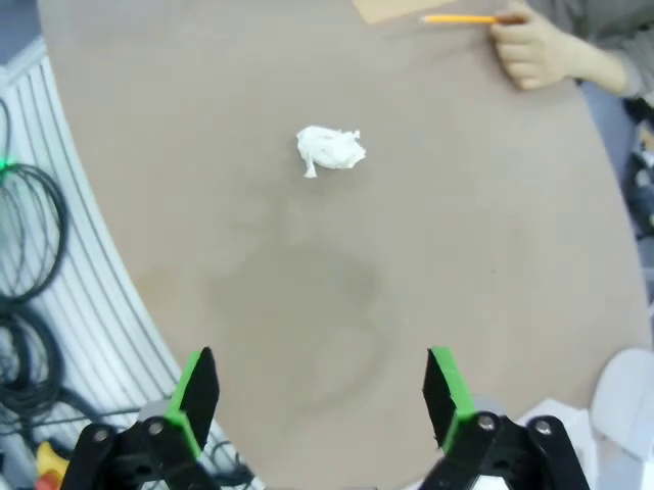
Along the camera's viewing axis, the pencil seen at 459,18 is 13.7 in out.
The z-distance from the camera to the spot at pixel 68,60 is 12.6 in.
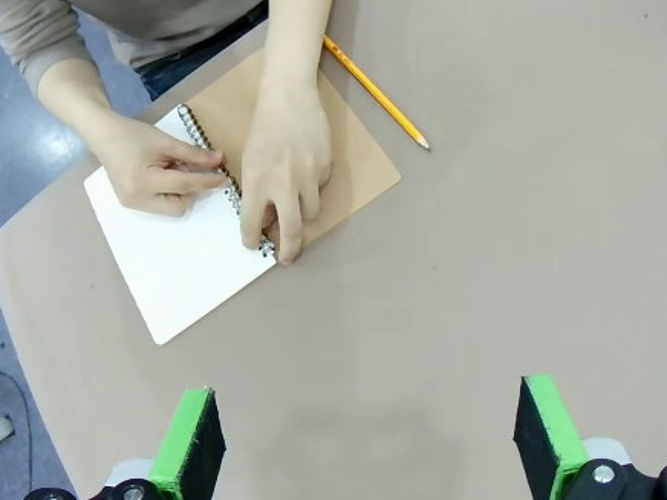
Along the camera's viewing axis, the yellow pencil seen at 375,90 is 19.7 in out.
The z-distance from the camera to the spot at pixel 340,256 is 19.2 in.
